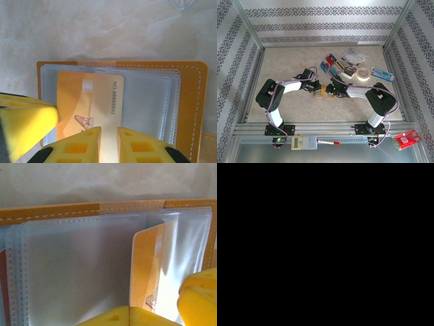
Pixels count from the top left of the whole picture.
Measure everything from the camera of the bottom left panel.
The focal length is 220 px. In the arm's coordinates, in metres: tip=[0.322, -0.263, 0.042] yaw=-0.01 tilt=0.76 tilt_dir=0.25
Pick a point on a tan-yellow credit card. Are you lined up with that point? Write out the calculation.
Tan-yellow credit card: pixel (147, 258)
Spot straight below the gripper: (102, 299)
Gap right in the picture: about 0.025 m
Gap up in the picture: about 0.017 m
Picture right, in the arm's axes = (cos(yaw), sin(yaw)) = (cos(-0.01), sin(-0.01)) = (1.000, -0.010)
Picture up, in the arm's axes = (-sin(yaw), cos(yaw)) = (0.010, 1.000)
Move = gap right * picture right + gap up * picture up = 0.025 * (1.000, -0.010) + 0.017 * (0.010, 1.000) = (0.025, 0.017) m
Goal = tip + move = (0.322, -0.263) + (0.025, 0.017) = (0.347, -0.246) m
Length of the move = sqrt(0.025^2 + 0.017^2) = 0.030 m
Lined up (within 0.02 m)? 0.030 >= 0.02, so no
